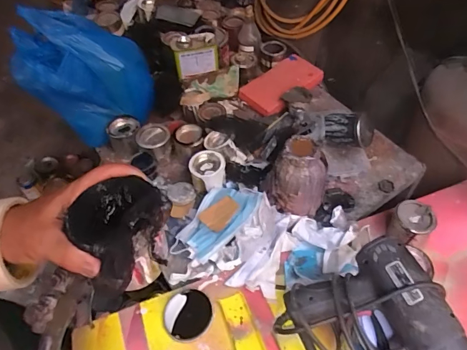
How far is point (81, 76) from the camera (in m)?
0.740
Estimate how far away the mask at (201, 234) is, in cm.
71.2
